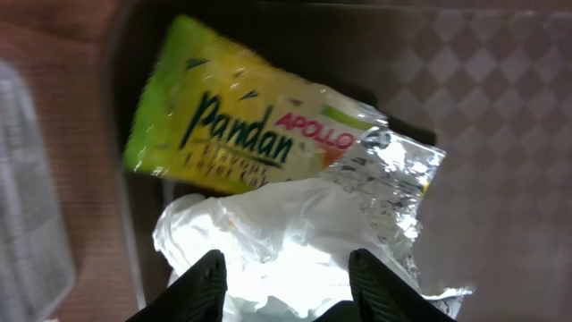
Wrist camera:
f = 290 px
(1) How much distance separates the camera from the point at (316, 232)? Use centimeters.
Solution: roughly 11.7 centimeters
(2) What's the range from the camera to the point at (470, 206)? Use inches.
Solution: roughly 5.8 inches
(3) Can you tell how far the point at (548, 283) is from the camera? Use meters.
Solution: roughly 0.167 meters
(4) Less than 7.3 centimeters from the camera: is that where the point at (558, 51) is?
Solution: no
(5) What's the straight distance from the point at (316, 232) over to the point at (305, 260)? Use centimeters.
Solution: roughly 1.2 centimeters
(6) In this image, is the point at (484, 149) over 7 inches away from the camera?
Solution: no
